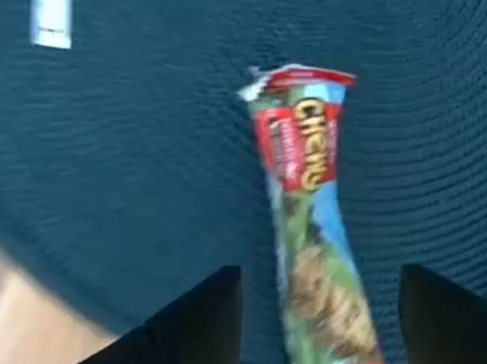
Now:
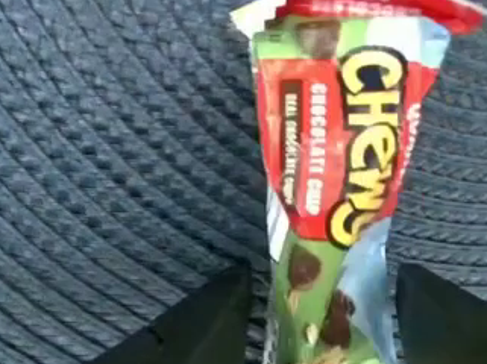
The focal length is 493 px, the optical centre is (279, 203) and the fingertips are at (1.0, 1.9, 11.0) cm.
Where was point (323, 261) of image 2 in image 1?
[301, 201]
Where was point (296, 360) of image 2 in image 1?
[295, 255]
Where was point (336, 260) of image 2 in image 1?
[307, 199]
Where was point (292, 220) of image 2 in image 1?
[282, 183]
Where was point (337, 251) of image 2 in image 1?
[307, 195]
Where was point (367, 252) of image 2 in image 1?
[324, 194]
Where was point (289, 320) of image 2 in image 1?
[288, 234]
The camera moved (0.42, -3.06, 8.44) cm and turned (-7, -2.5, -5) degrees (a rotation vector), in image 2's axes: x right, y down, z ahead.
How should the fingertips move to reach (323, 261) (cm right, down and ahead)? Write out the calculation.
Same point in image 1: (301, 201)
Lens distortion: small
Corrected for the turn = (301, 201) rotated by (7, 2.5, 5) degrees = (326, 143)
Shift in y = 143 − 261 = -118 px
Pixels from centre = 143 − 203 = -60 px
Depth = (focal length × move down − pixels from centre × move ahead) / shift = (493 × (-3.06) − (-60) × 8.44) / (-118) = (-1508.58 − (-506.4)) / (-118) = -1002.18 / (-118) = 8.5 cm
Right of the camera = (x − centre x) × depth / focal length = (323 − 279) × 8.5 / 493 = 0.8 cm
Down from the camera = (y − centre y) × depth / focal length = (261 − 203) × 8.5 / 493 = 1.0 cm
From the fingertips = (right, down, depth) − fingertips = (0.8, 1.0, 8.5) − (1.0, 1.9, 11.0) = (-0.2, -0.9, -2.5) cm
Between the fingers? maybe
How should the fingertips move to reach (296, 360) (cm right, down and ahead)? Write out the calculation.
Same point in image 1: (295, 255)
Lens distortion: small
Corrected for the turn = (295, 255) rotated by (7, 2.5, 5) degrees = (314, 197)
Shift in y = 197 − 360 = -163 px
Pixels from centre = 197 − 203 = -6 px
Depth = (focal length × move down − pixels from centre × move ahead) / shift = (493 × (-3.06) − (-6) × 8.44) / (-163) = (-1508.58 − (-50.64)) / (-163) = -1457.94 / (-163) = 8.9 cm
Right of the camera = (x − centre x) × depth / focal length = (296 − 279) × 8.9 / 493 = 0.3 cm
Down from the camera = (y − centre y) × depth / focal length = (360 − 203) × 8.9 / 493 = 2.8 cm
From the fingertips = (right, down, depth) − fingertips = (0.3, 2.8, 8.9) − (1.0, 1.9, 11.0) = (-0.7, 0.9, -2.1) cm
Between the fingers? yes
